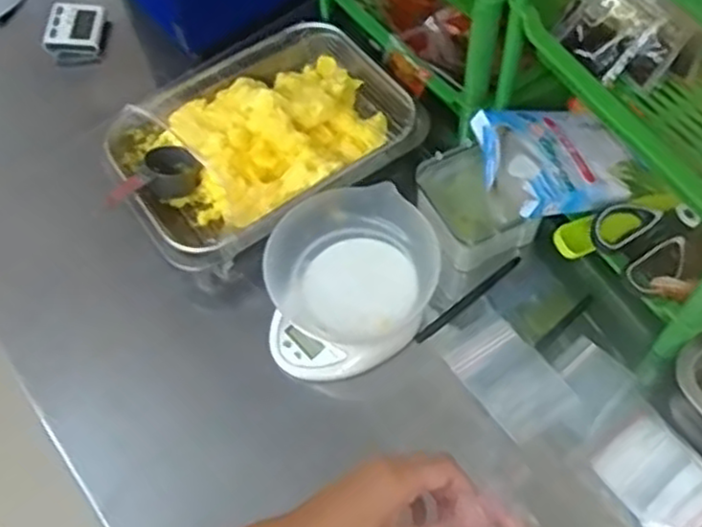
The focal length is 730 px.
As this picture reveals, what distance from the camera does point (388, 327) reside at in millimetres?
676

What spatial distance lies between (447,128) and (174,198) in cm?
31.3

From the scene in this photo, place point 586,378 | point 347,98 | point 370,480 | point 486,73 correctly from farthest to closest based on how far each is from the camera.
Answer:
point 347,98
point 486,73
point 586,378
point 370,480

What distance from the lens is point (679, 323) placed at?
0.62m

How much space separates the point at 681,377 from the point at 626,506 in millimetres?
121

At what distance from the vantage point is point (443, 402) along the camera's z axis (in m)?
0.63

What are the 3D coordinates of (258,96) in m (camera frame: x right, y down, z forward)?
(-0.098, -0.176, 0.770)

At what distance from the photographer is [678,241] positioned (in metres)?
0.67

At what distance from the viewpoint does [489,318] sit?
0.71 m

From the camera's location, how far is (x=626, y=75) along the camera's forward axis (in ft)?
2.06

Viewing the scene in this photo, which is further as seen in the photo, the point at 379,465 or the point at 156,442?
the point at 156,442

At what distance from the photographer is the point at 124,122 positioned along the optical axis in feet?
2.57

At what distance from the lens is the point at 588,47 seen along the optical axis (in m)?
0.64

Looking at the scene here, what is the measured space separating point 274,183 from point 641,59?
35.9 centimetres

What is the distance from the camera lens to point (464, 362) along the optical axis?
26.61 inches

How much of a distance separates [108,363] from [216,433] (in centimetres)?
12.9

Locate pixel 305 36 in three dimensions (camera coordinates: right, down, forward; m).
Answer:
(-0.052, -0.261, 0.841)

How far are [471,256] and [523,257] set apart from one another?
2.52 inches

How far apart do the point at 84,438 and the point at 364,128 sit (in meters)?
0.41

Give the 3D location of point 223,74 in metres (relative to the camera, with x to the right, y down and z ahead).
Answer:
(-0.142, -0.211, 0.814)

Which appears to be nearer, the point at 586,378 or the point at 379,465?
the point at 379,465

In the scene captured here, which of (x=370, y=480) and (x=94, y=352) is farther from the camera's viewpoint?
(x=94, y=352)

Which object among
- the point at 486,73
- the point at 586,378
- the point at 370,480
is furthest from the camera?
the point at 486,73
